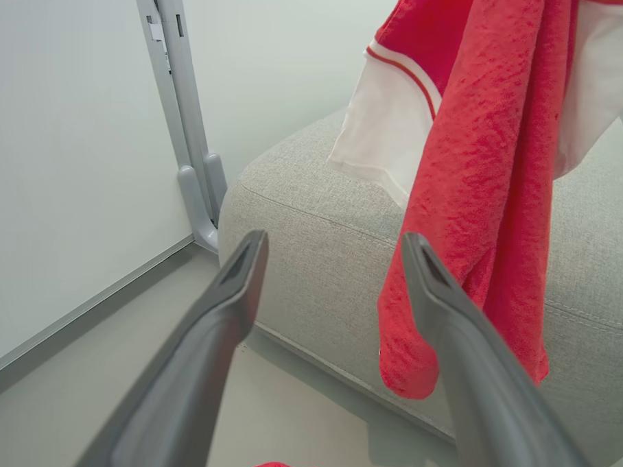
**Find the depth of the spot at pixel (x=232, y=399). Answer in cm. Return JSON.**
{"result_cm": 50.3}

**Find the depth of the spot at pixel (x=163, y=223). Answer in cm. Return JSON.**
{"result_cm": 67.8}

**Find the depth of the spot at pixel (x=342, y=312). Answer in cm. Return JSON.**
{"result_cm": 38.4}

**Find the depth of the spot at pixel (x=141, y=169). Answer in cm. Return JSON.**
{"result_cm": 60.0}

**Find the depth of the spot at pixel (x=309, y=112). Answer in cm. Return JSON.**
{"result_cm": 94.2}

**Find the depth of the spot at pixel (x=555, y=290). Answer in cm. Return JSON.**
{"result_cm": 29.1}

